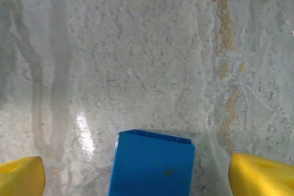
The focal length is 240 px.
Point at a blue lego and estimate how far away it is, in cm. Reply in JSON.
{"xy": [150, 177], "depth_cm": 9.4}
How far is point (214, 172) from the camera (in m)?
0.12
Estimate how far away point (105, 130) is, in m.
0.13
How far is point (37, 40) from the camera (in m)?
0.15
